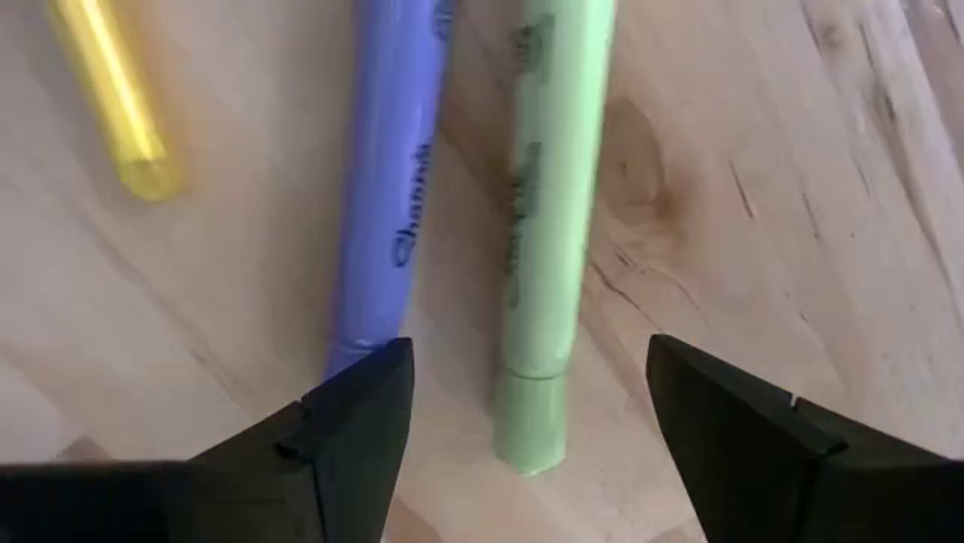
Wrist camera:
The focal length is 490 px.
Q: Tapping the green highlighter at <564, 39> on its right side as the camera sees it: will that move the green highlighter at <564, 39> away from the purple highlighter at <407, 24>?
A: no
Q: If you walked around to the far side and faced the camera, would the purple highlighter at <407, 24> be on your left or right relative to the green highlighter at <564, 39>?
A: right
